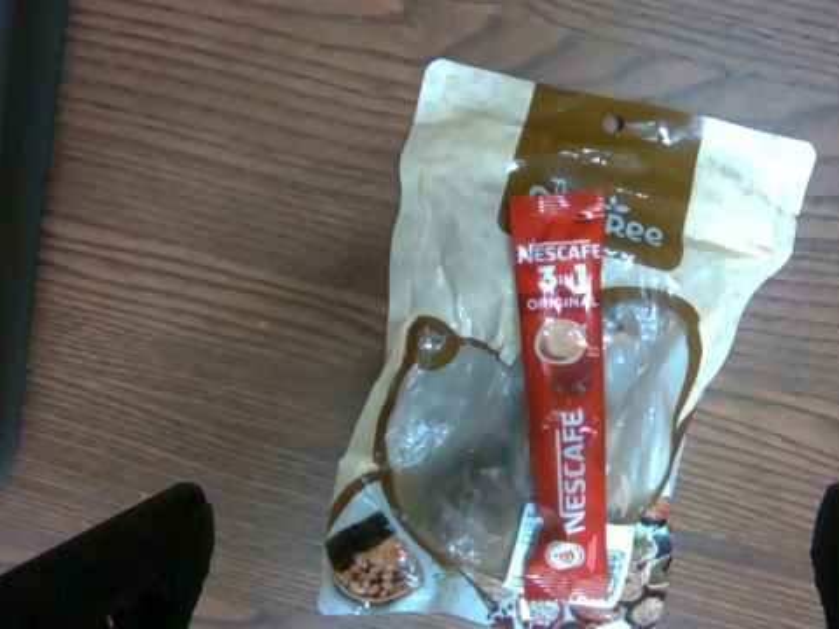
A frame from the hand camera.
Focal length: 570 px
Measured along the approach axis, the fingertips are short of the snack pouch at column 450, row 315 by 13 centimeters.
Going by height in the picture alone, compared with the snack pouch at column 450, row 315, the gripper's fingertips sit lower.
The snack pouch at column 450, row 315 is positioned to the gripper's left.
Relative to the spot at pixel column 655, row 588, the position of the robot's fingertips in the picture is higher.
